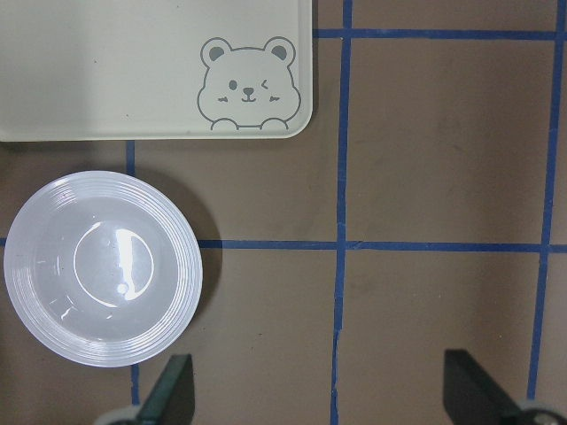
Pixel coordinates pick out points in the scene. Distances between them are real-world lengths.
Quick check: how far is the spot at <271, 80> from the spot at <191, 115>? Roughly is fine.
10 centimetres.
From this vantage point, how far off is the spot at <267, 233>? Roughly is fine.
48 centimetres.
Say whether the spot at <45, 156> is located less than 100 centimetres from the camera that shot this.
Yep.
